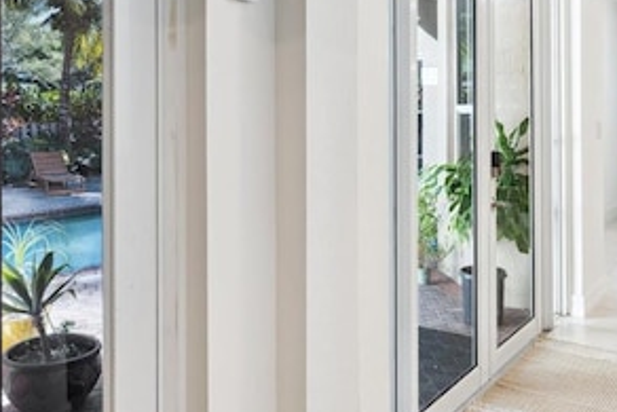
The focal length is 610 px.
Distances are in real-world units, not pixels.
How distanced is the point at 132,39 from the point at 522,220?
2.83 meters

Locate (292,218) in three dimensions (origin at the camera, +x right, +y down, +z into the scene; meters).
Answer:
(-0.04, 0.03, 1.70)

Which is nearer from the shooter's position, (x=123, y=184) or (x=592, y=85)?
(x=123, y=184)

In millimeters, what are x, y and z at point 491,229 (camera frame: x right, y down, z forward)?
(918, 106, 3077)

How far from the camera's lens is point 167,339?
5.32ft

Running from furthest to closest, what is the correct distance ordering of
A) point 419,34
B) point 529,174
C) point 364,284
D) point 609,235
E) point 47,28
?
point 609,235 > point 529,174 > point 419,34 > point 364,284 > point 47,28

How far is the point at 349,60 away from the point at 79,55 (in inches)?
29.3

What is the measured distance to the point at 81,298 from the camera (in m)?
1.51

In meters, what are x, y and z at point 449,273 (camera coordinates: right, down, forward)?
(0.69, 0.32, 3.06)

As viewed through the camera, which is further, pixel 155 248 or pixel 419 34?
pixel 419 34

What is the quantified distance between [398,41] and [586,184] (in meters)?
2.42

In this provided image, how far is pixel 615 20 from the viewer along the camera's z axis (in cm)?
841

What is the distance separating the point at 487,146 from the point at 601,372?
52.4 inches

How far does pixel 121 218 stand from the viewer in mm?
1504

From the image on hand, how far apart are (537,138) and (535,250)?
69 centimetres

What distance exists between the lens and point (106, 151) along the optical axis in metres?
1.47

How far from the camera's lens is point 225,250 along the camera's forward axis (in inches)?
63.1

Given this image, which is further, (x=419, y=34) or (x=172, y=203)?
(x=419, y=34)

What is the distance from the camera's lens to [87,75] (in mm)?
1430

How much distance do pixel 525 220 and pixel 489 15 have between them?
4.34 feet

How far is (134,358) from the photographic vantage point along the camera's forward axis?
5.18 ft

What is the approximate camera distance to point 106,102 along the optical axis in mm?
1447

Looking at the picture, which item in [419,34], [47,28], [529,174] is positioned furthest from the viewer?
[529,174]
